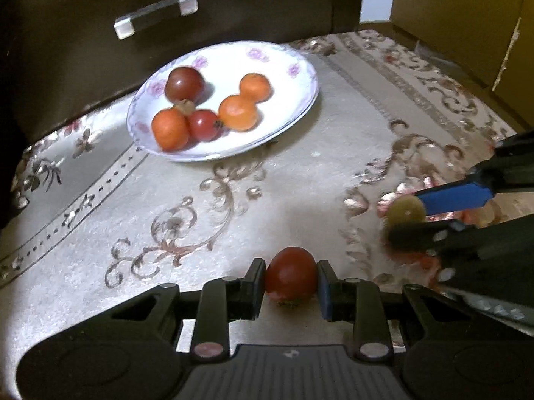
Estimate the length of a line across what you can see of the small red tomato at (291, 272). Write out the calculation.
Actual size ≈ 2.9 cm
Edge pixels: (291, 246), (291, 300)
Size in the image = 300 - 246 = 54 px
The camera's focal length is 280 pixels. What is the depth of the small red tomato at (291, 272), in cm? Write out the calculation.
Distance from the camera = focal length · actual size / size in the image = 280 · 2.9 / 54 = 15.0 cm
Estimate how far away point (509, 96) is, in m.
0.515
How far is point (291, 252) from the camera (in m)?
0.150
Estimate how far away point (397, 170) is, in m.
0.216
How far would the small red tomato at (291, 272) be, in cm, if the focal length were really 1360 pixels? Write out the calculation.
Distance from the camera = focal length · actual size / size in the image = 1360 · 2.9 / 54 = 73.0 cm
